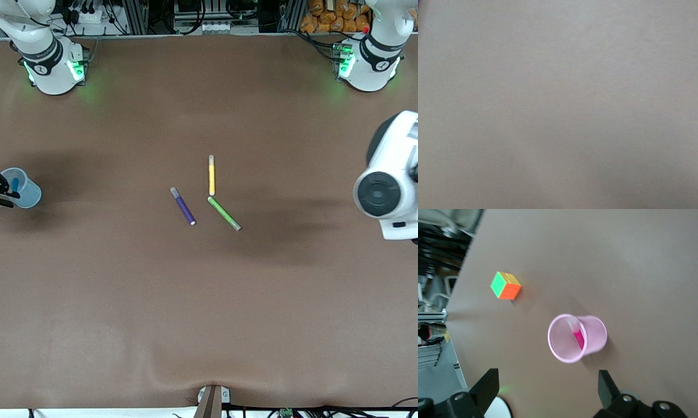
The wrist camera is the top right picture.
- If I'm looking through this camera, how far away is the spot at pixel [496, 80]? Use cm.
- about 40.0 centimetres
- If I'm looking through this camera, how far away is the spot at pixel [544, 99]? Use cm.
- about 35.6 centimetres
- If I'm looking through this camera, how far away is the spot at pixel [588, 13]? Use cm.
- about 35.3 centimetres
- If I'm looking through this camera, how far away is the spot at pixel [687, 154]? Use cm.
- about 26.5 centimetres
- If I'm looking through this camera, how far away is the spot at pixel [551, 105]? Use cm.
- about 35.0 centimetres
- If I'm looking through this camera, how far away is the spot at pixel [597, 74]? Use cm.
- about 33.0 centimetres
